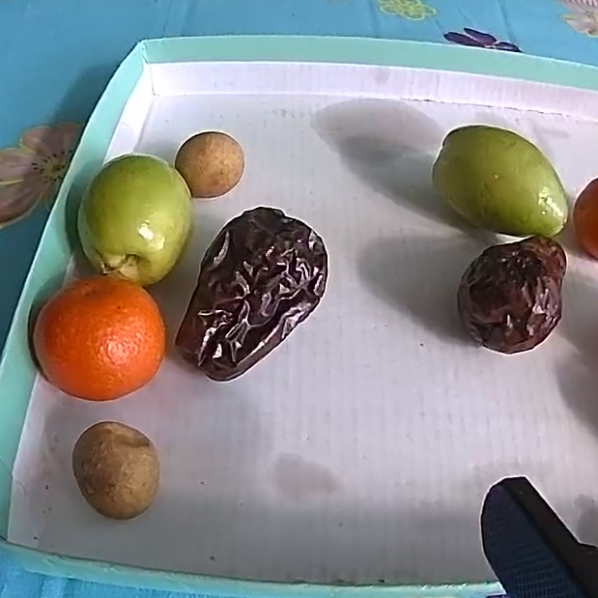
- If the green fruit @ (492, 175) were slid sideways to the nearer side edge of the photo, which edge would it reach, left or right?
- right
- Does moving the green fruit @ (492, 175) leftward, as the camera sees it, eat into the gap between it and the big dark date @ (262, 280)?
- yes
